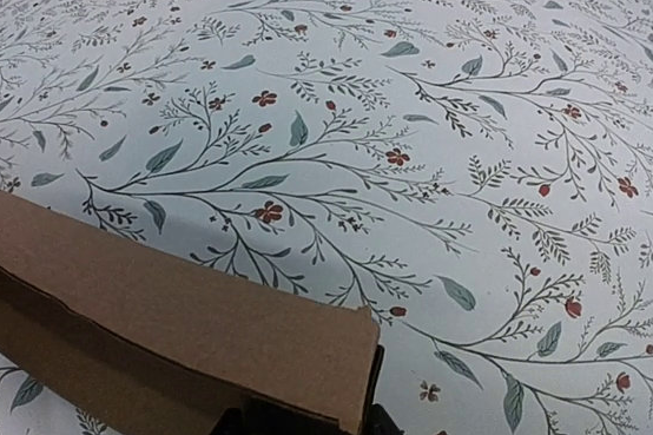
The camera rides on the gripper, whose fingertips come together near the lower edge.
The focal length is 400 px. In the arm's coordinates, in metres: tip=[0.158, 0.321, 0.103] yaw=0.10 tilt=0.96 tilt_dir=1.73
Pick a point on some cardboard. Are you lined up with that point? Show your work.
Cardboard: pixel (74, 296)
Where the gripper would land if lowered vertically: (319, 426)
Offset right in the image ≈ -0.058 m
Offset up in the image ≈ 0.028 m
Image right, in the arm's axes = (cos(yaw), sin(yaw)) = (cos(0.10), sin(0.10)) = (0.995, 0.100)
Image up, in the arm's axes = (-sin(yaw), cos(yaw)) = (-0.100, 0.995)
Move = offset right * image right + offset up * image up = -0.058 * (0.995, 0.100) + 0.028 * (-0.100, 0.995) = (-0.061, 0.022) m
New position = tip + move = (0.158, 0.321) + (-0.061, 0.022) = (0.097, 0.343) m
Length of the move = sqrt((-0.061)^2 + 0.022^2) = 0.065 m
Lined up (within 0.02 m)? 0.065 >= 0.02, so no
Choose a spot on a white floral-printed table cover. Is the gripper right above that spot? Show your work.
White floral-printed table cover: pixel (417, 127)
Where the gripper would land if lowered vertically: (319, 426)
Offset right in the image ≈ 0.074 m
Offset up in the image ≈ 0.179 m
Image right, in the arm's axes = (cos(yaw), sin(yaw)) = (cos(0.10), sin(0.10)) = (0.995, 0.100)
Image up, in the arm's axes = (-sin(yaw), cos(yaw)) = (-0.100, 0.995)
Move = offset right * image right + offset up * image up = 0.074 * (0.995, 0.100) + 0.179 * (-0.100, 0.995) = (0.056, 0.186) m
New position = tip + move = (0.158, 0.321) + (0.056, 0.186) = (0.214, 0.507) m
Length of the move = sqrt(0.056^2 + 0.186^2) = 0.194 m
Lined up (within 0.02 m)? 0.194 >= 0.02, so no
